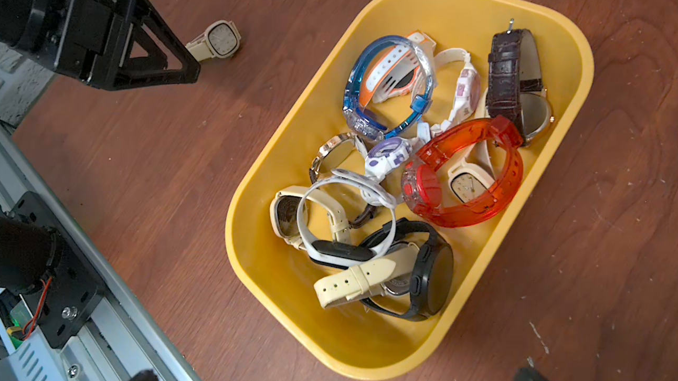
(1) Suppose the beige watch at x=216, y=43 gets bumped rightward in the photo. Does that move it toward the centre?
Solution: Yes.
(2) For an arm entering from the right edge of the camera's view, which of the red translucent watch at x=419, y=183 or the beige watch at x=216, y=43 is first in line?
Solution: The red translucent watch.
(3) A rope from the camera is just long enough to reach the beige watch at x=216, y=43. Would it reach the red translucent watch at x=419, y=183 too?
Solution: Yes.
